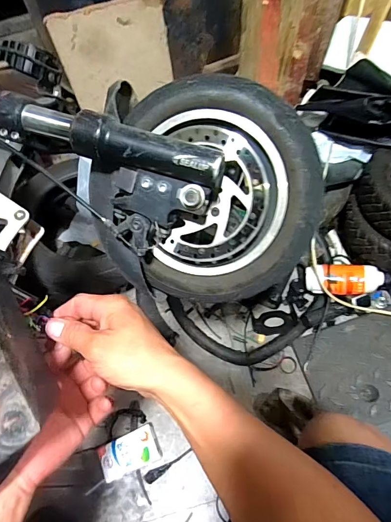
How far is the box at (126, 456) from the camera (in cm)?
70.8
